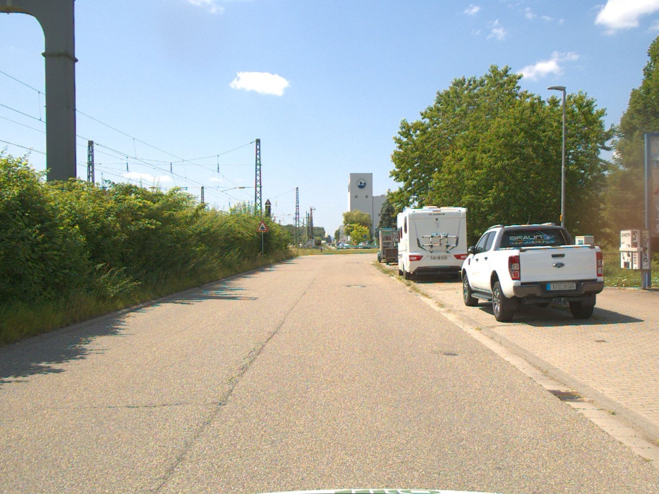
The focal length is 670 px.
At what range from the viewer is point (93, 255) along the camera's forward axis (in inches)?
608

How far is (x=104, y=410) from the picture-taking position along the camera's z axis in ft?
20.0

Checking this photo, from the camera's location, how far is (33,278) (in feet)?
35.8

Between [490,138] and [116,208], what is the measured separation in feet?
66.0

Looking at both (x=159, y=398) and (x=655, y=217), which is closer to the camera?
(x=159, y=398)

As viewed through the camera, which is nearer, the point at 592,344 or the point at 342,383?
the point at 342,383

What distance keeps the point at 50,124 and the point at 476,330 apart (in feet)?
45.8

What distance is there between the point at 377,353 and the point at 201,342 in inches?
110

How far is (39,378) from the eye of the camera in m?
7.53

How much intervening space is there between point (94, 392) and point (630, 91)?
2697 cm

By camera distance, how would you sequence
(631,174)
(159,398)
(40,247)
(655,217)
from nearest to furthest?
(159,398)
(40,247)
(655,217)
(631,174)

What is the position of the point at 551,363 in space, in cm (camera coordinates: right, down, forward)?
(281, 141, 833)

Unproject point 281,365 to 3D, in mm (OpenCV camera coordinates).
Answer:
(-602, 1428, 8435)

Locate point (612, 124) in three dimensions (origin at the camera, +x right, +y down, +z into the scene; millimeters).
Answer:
(14060, -5795, 32596)

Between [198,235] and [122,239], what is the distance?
20.8ft

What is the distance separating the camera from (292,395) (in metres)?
6.66

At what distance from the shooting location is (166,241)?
1894cm

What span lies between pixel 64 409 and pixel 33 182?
634 centimetres

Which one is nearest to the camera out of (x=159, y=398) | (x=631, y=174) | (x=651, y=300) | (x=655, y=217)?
(x=159, y=398)

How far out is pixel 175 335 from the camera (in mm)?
10877

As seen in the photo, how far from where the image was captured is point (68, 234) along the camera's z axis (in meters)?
12.9

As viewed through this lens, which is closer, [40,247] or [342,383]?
[342,383]

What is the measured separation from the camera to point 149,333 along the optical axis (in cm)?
1117
